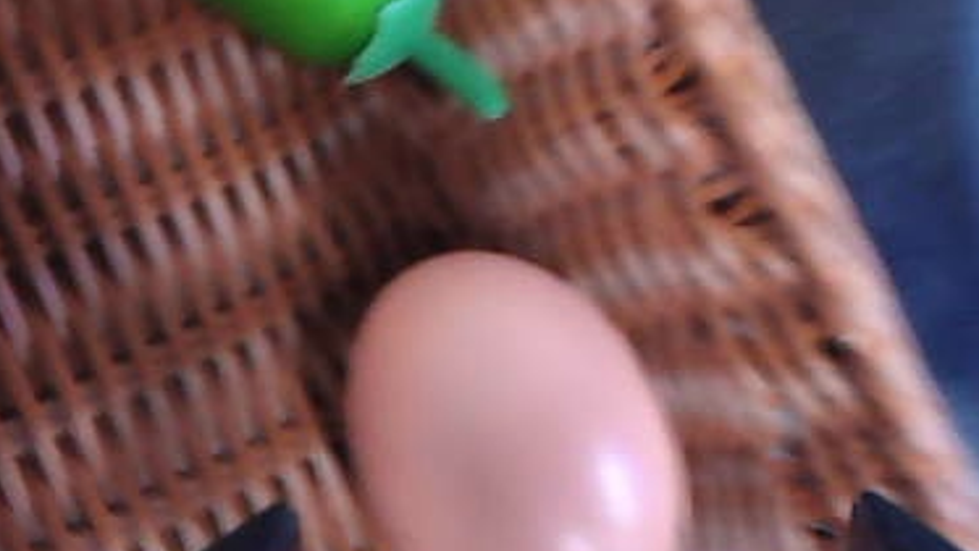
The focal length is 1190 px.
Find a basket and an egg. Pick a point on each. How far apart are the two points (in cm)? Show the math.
Basket: at (187, 211), depth: about 18.3 cm
Egg: at (520, 473), depth: about 16.0 cm
Difference across the image: about 6.4 cm
Depth difference = 18.3 - 16.0 = 2.3 cm
Distance = sqrt(difference across the image^2 + depth difference^2) = sqrt(6.4^2 + 2.3^2) = 6.8 cm
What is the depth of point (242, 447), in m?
0.182
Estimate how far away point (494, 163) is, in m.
0.192
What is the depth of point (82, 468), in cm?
17.2
